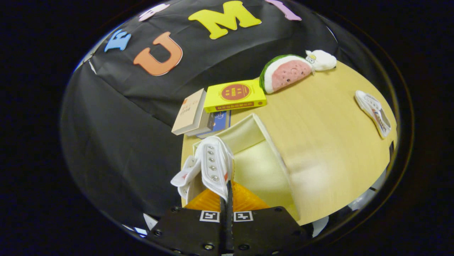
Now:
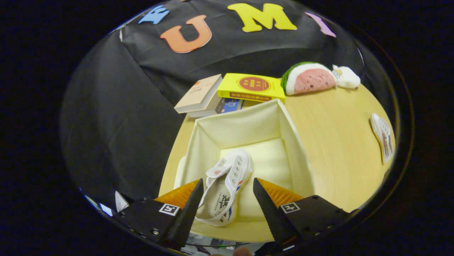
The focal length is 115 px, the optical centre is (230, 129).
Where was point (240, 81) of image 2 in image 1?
[222, 92]
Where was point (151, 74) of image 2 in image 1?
[139, 102]
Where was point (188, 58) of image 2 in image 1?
[168, 79]
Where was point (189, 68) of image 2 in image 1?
[173, 88]
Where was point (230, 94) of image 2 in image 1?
[216, 108]
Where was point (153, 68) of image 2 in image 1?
[139, 95]
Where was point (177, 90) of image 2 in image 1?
[168, 111]
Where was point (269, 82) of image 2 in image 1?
[248, 86]
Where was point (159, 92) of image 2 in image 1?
[152, 117]
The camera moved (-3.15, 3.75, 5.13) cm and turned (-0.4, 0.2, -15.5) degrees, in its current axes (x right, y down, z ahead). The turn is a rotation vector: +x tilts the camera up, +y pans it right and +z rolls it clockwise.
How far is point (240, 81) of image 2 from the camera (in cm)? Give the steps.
Match in image 1: (222, 92)
Lens distortion: too large to triangulate
Depth ≈ 45.1 cm
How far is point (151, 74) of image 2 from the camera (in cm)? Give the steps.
Match in image 1: (139, 102)
Lens distortion: too large to triangulate
Depth ≈ 58.9 cm
